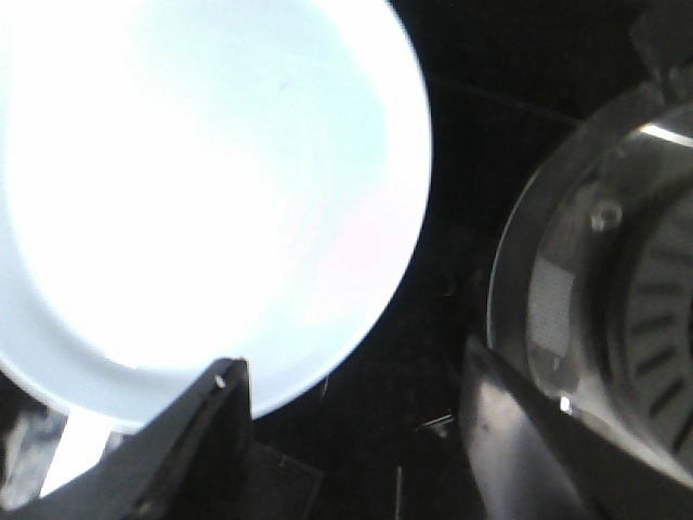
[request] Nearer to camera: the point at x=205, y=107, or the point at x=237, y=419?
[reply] The point at x=237, y=419
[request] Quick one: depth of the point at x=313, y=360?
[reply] 0.180 meters
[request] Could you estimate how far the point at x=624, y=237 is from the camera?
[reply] 0.170 meters
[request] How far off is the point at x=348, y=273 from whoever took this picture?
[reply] 0.188 meters
